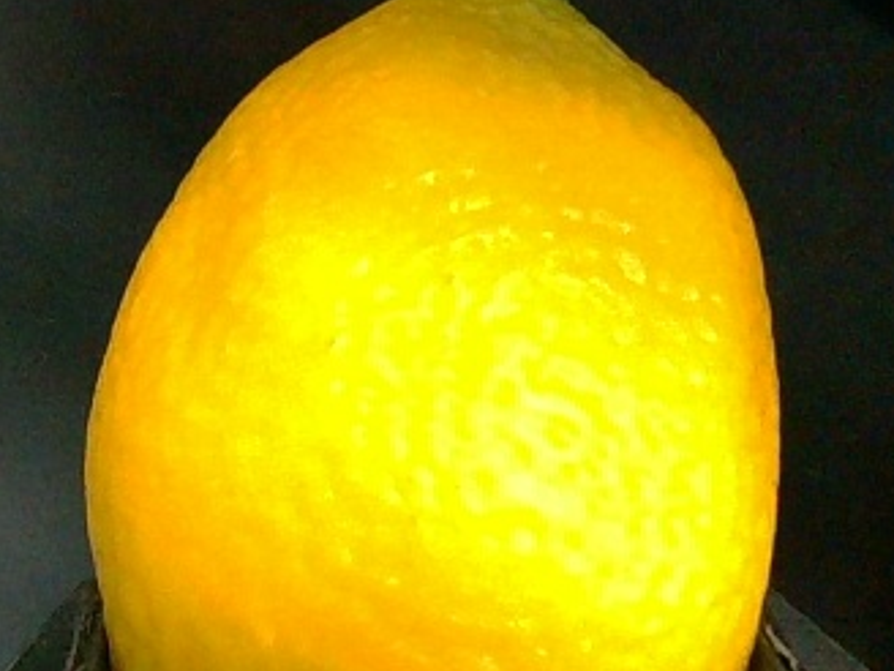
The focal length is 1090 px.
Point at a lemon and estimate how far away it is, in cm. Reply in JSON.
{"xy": [437, 424], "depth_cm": 7.3}
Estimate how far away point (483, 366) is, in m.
0.074
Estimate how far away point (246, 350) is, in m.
0.077
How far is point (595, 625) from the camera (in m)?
0.074
